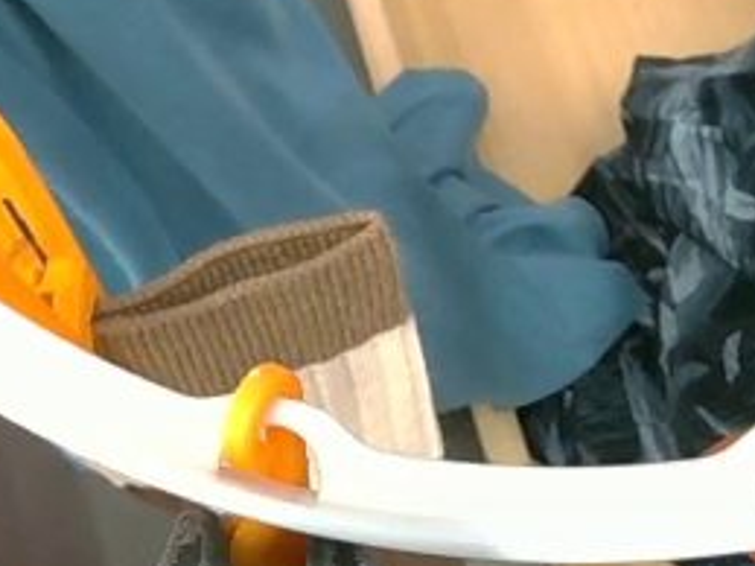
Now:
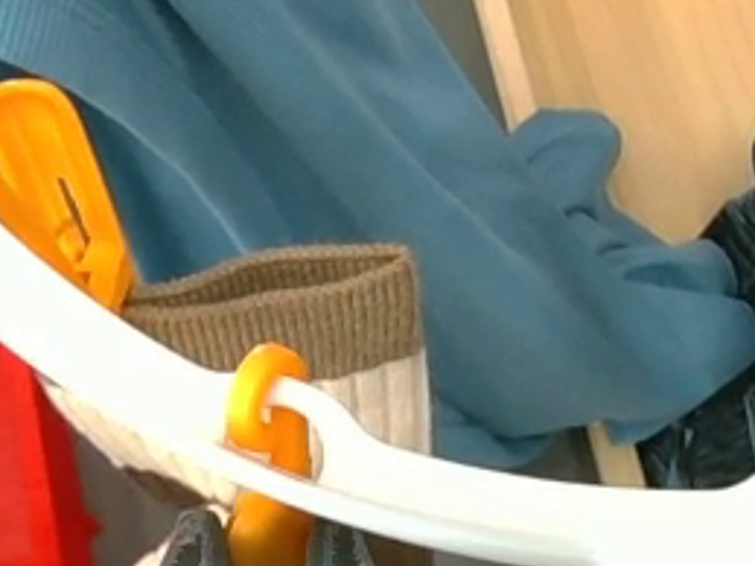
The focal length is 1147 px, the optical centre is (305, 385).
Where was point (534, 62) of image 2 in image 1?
[398, 21]
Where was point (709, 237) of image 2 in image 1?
[580, 195]
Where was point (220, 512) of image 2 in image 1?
moved
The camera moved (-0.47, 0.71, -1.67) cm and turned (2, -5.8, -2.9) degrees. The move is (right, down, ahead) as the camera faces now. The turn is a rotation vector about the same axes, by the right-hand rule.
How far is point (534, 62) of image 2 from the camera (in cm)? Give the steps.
Same point in image 1: (398, 21)
Lens distortion: small
Without the rotation = (398, 21) rotated by (-2, 5.8, 2.9) degrees = (532, 68)
Disparity in y = 68 - 62 = 6 px, too small to triangulate
Depth by eye ≈ 63.3 cm
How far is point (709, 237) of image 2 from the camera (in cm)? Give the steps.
Same point in image 1: (580, 195)
Lens distortion: small
Without the rotation = (580, 195) rotated by (-2, 5.8, 2.9) degrees = (713, 248)
Disparity in y = 248 - 237 = 11 px
Pixels from centre = 248 - 385 = -137 px
Depth = (focal length · move down - pixels from centre · move ahead) / disparity = (1147 · 0.71 - (-137) · (-1.67)) / 11 = (814.37 - 228.79) / 11 = 585.58 / 11 = 53.2 cm
